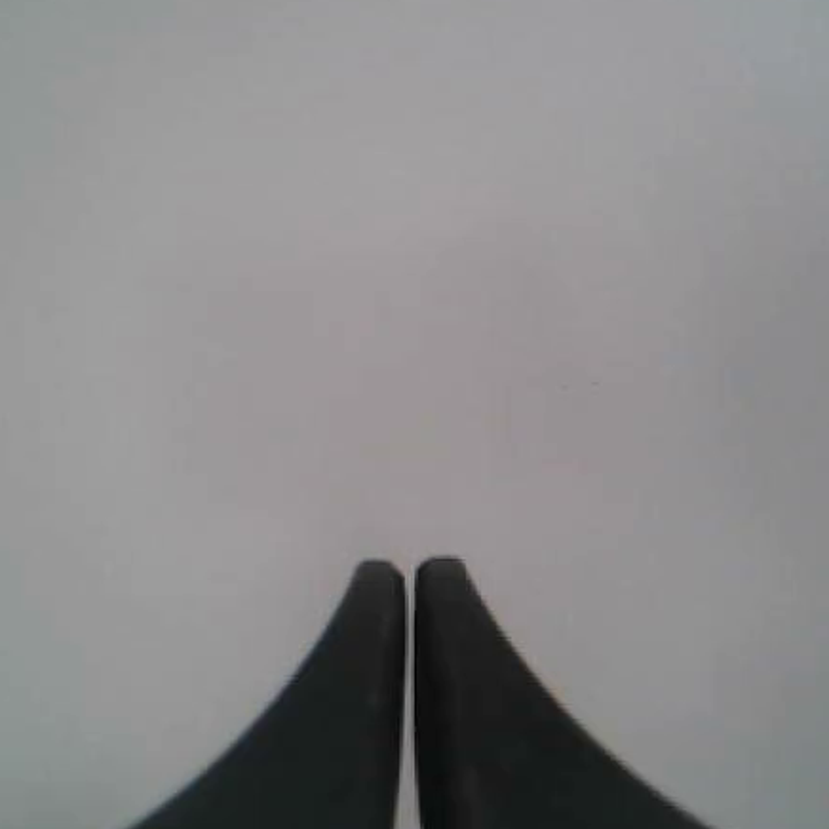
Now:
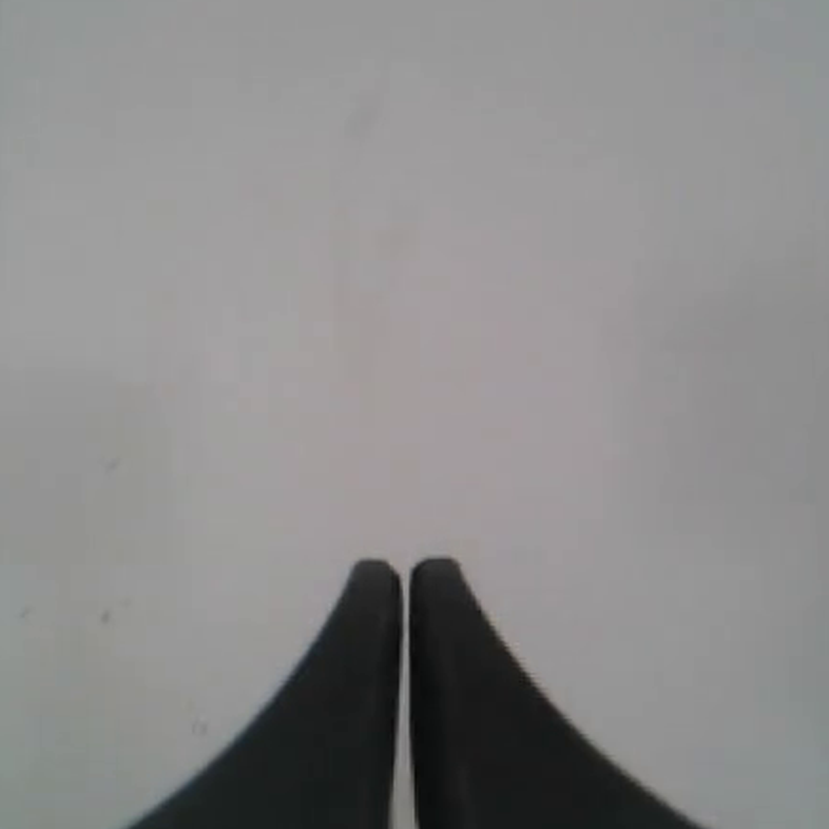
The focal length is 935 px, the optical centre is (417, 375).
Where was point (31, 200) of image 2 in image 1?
out of view
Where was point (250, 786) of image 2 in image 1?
on the gripper
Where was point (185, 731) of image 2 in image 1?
out of view
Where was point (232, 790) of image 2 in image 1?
on the gripper
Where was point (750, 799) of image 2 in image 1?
hidden
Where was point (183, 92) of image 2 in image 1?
out of view
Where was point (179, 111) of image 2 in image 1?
out of view
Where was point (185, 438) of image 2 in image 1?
out of view
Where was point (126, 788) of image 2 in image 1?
out of view
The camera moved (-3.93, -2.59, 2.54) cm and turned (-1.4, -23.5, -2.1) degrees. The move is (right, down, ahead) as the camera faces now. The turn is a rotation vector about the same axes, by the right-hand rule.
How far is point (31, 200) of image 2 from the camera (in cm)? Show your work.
Match in image 1: out of view, so can't triangulate
Estimated depth ≈ 77.8 cm
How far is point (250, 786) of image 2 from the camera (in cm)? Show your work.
Match in image 1: it moves with the camera, so can't triangulate
Estimated depth ≈ 7.2 cm
